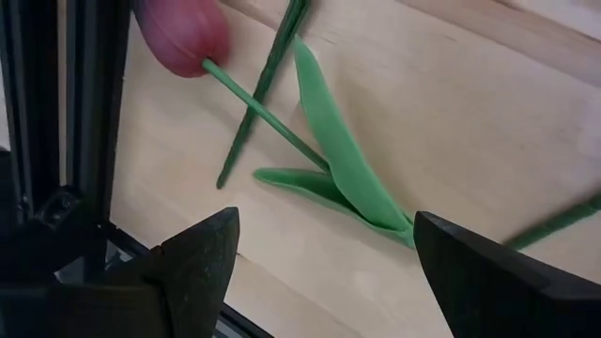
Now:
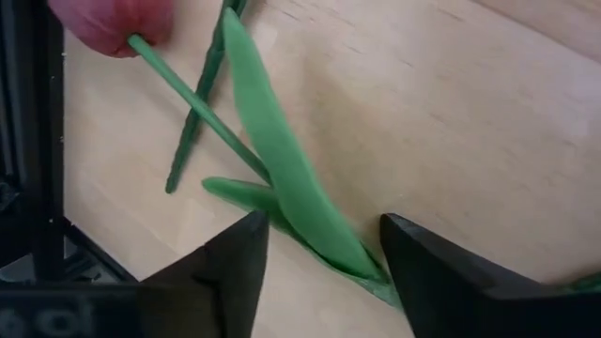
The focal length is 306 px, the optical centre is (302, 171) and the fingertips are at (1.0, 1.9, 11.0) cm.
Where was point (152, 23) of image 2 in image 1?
[219, 49]
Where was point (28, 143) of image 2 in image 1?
[92, 154]
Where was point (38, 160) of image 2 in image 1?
[96, 168]
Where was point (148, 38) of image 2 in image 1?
[215, 61]
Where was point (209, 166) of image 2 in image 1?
[257, 160]
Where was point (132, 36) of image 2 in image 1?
[205, 60]
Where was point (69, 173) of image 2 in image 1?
[120, 178]
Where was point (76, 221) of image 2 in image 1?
[122, 224]
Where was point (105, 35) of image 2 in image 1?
[188, 60]
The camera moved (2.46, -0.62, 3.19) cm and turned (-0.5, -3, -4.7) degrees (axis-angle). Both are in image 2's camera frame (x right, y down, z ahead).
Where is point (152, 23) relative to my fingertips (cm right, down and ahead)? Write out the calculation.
Same point in image 1: (219, 49)
Lens distortion: small
With the camera's turn undone = (219, 49) rotated by (0.5, 3, 4.7) degrees = (246, 42)
Disparity in x = 246 - 152 = 94 px
Pixels from centre = 246 - 302 = -56 px
Depth = (focal length * move right - pixels from centre * move ahead) / disparity = (306 * 2.46 - (-56) * 3.19) / 94 = (752.76 - (-178.64)) / 94 = 931.4 / 94 = 9.9 cm
Right of the camera = (x - centre x) * depth / focal length = (152 - 302) * 9.9 / 306 = -4.9 cm
Down from the camera = (y - centre y) * depth / focal length = (23 - 171) * 9.9 / 306 = -4.8 cm
From the fingertips = (right, down, depth) - fingertips = (-4.9, -4.8, 9.9) - (1.0, 1.9, 11.0) = (-5.9, -6.7, -1.1) cm
Would closing now pinch that exact spot? no
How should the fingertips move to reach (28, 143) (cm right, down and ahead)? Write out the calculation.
Same point in image 1: (92, 154)
Lens distortion: small
With the camera's turn undone = (92, 154) rotated by (0.5, 3, 4.7) degrees = (117, 136)
Disparity in x = 117 - 28 = 89 px
Pixels from centre = 117 - 302 = -185 px
Depth = (focal length * move right - pixels from centre * move ahead) / disparity = (306 * 2.46 - (-185) * 3.19) / 89 = (752.76 - (-590.15)) / 89 = 1342.91 / 89 = 15.1 cm
Right of the camera: about -13.7 cm
Down from the camera: about -1.4 cm
From the fingertips = (right, down, depth) - fingertips = (-13.7, -1.4, 15.1) - (1.0, 1.9, 11.0) = (-14.7, -3.3, 4.1) cm
Would closing now pinch that exact spot? no
